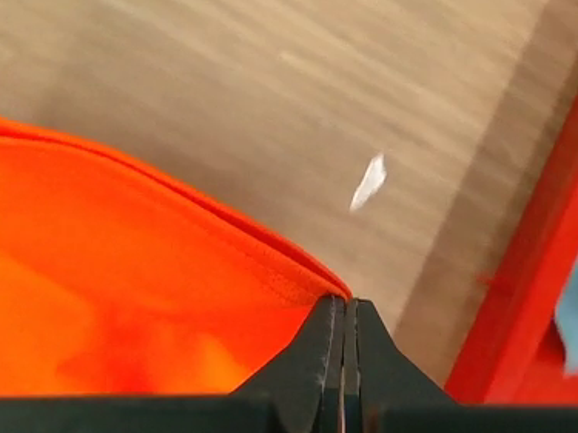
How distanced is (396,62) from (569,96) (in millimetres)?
98

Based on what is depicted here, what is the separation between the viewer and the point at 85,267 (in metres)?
0.262

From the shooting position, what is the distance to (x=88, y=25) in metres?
0.283

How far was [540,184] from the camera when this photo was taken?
0.986 feet

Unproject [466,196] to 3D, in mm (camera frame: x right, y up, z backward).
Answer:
(91, 10, -302)

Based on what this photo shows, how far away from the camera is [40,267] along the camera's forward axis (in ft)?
0.874

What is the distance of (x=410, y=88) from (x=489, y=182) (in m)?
0.063

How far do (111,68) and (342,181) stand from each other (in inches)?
4.60

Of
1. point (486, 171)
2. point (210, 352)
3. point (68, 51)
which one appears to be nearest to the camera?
point (210, 352)

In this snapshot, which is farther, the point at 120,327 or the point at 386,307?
the point at 386,307

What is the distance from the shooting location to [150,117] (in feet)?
0.933

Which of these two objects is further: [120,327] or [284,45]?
[284,45]

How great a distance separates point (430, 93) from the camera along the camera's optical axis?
30.2cm

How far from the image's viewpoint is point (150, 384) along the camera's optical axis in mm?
257

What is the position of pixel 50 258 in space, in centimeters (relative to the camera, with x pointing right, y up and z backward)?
(-10.0, -1.8, -26.4)

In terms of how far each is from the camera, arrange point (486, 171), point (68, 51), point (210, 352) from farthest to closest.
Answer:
1. point (486, 171)
2. point (68, 51)
3. point (210, 352)

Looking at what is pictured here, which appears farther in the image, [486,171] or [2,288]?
[486,171]

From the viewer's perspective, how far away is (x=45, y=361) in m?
0.268

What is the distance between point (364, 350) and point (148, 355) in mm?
175

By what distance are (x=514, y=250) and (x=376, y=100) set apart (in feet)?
0.329

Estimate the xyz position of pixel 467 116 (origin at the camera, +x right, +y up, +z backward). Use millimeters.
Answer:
(92, 51, -304)

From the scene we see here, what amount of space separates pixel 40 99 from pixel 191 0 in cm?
8.1

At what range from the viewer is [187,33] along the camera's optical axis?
28.8 centimetres
